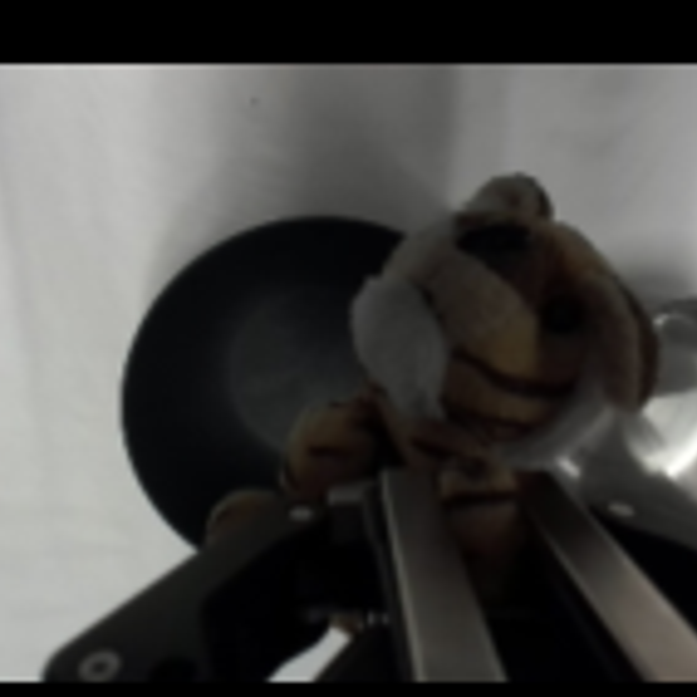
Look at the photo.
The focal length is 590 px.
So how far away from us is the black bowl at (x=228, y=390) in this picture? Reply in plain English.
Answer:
That's 0.318 meters.
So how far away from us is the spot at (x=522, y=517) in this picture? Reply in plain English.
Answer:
That's 0.106 meters.
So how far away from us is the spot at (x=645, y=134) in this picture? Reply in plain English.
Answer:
That's 0.308 meters.
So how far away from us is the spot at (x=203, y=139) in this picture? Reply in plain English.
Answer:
That's 0.292 meters.
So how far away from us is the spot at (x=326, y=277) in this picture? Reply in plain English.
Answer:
That's 0.304 meters.
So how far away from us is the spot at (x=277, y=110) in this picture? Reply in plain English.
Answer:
That's 0.291 meters.
